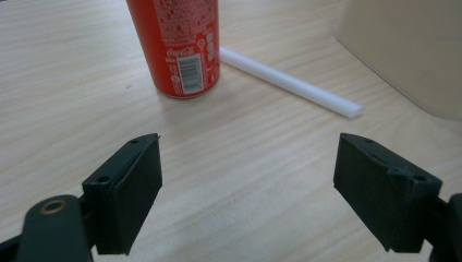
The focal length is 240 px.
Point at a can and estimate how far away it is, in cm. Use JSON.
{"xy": [175, 23], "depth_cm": 13.4}
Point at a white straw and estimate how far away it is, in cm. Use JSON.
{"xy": [316, 95], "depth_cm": 18.6}
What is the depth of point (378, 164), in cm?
7.3
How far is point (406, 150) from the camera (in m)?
0.166
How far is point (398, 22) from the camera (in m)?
0.176
